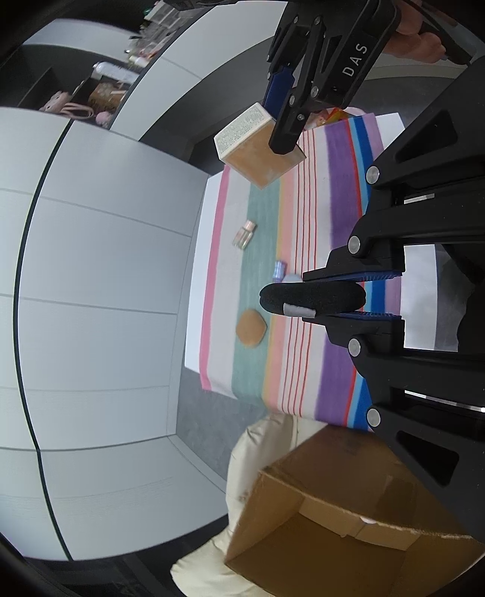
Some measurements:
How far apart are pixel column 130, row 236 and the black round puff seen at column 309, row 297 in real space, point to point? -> About 118.2 cm
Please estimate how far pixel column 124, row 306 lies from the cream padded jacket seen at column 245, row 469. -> About 102.0 cm
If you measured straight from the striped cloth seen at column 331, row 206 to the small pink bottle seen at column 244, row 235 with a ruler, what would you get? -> About 18.5 cm
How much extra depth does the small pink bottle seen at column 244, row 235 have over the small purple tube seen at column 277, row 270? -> About 6.5 cm
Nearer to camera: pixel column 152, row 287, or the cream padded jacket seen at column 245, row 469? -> The cream padded jacket seen at column 245, row 469
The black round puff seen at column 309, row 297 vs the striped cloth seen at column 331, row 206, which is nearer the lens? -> The black round puff
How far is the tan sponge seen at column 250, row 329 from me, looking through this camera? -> About 41.8 cm
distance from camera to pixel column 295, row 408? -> About 35.0 cm
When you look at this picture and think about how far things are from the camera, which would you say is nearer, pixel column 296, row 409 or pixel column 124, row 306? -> Pixel column 296, row 409
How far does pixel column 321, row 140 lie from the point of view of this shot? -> About 36.4 cm
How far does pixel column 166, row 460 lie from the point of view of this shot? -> About 109.0 cm
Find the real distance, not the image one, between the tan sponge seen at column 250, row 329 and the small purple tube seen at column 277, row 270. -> About 11.8 cm
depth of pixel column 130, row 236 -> About 102.4 cm
